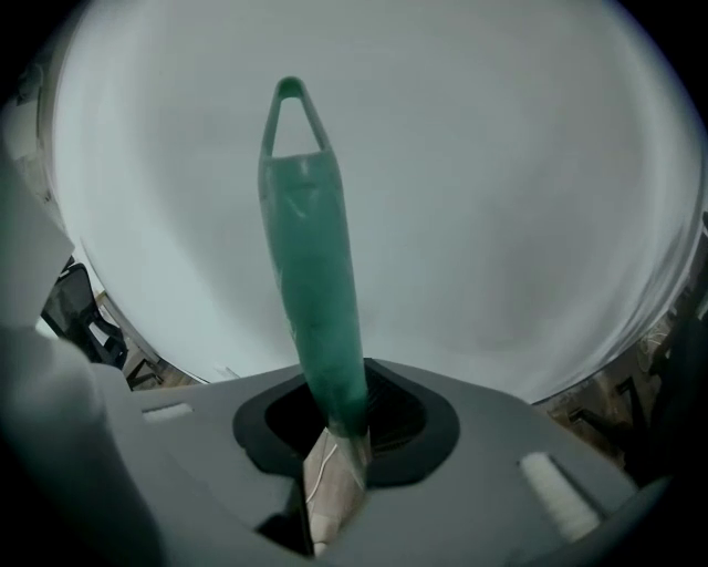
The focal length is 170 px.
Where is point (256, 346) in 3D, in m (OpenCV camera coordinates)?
(-0.144, 0.100, 0.221)

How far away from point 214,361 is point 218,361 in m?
0.022

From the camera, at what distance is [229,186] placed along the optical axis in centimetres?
11.8

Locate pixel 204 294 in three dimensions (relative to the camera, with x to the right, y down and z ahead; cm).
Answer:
(-20.4, 2.0, 18.5)

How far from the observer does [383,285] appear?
14.5cm

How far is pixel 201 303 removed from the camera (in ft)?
0.653

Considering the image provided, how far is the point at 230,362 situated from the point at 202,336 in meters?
0.076

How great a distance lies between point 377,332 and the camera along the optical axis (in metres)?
0.167

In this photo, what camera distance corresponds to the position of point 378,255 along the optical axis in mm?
134

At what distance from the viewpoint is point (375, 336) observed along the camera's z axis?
0.556 ft

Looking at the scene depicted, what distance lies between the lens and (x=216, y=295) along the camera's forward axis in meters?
0.181

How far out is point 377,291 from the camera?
148 millimetres

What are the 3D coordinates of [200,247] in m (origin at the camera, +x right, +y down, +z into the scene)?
(-0.174, -0.037, 0.151)

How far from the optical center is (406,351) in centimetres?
17.6
